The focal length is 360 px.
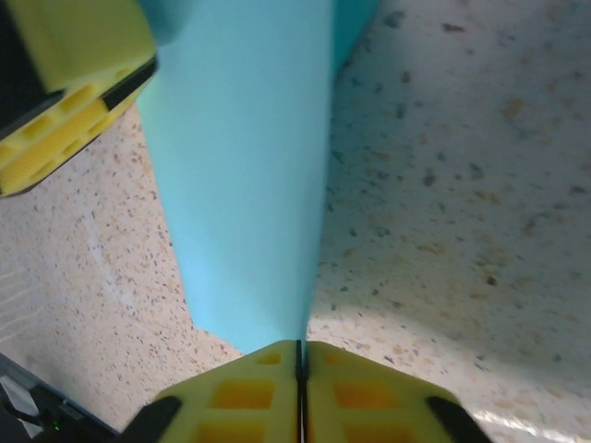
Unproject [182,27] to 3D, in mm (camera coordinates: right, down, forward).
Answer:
(-33, -58, 104)

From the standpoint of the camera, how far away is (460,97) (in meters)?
0.073

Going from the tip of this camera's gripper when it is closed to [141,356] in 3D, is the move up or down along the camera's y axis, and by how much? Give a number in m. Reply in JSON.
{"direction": "down", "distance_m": 0.043}

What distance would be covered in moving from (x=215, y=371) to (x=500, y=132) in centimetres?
7.4

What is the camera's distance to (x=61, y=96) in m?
0.074

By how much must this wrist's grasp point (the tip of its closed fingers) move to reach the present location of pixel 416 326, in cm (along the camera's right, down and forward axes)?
(3.1, -0.7, 0.5)

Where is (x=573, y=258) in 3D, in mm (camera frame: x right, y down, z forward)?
(56, 7, 72)

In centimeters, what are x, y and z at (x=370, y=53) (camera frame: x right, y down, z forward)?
(1.6, -3.8, 8.0)

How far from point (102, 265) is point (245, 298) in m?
0.108

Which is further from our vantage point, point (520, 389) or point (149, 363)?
point (149, 363)

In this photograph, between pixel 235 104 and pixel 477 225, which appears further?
pixel 235 104

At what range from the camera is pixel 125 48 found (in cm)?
8.8

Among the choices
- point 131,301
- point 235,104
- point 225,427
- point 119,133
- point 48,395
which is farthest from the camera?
point 48,395

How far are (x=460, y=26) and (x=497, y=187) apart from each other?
0.033 meters

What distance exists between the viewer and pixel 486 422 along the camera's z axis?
0.096 meters

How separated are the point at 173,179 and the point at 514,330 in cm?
11.6

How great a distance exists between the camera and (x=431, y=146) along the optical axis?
0.260 feet

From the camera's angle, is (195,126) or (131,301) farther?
(131,301)

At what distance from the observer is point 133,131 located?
13.9 cm

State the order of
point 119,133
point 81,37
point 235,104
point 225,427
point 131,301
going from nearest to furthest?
point 225,427 < point 81,37 < point 235,104 < point 119,133 < point 131,301

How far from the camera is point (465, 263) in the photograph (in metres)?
0.084

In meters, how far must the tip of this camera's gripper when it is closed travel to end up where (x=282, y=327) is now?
0.037

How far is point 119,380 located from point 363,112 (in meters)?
0.255

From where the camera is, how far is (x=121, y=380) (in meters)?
0.248

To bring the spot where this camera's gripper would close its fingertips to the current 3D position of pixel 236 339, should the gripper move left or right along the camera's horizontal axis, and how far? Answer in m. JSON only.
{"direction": "left", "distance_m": 0.026}

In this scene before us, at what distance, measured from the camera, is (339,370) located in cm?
7.2

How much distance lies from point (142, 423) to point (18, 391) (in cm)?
57.1
